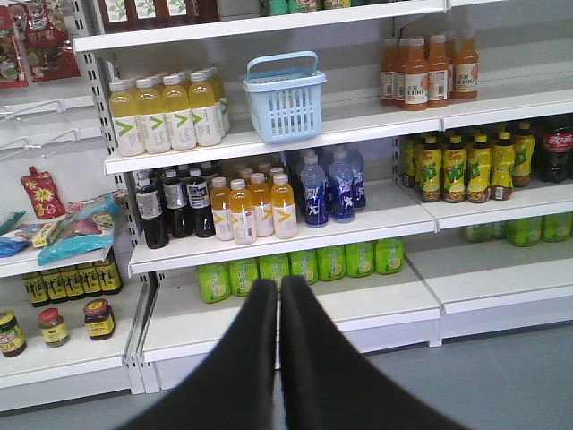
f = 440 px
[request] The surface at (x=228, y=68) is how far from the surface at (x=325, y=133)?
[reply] Around 0.449 m, point to point.
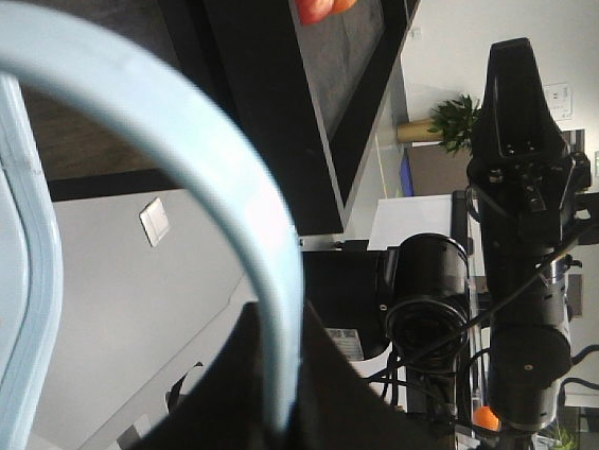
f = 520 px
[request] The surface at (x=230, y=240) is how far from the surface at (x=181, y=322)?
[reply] Around 1.654 m, point to point.
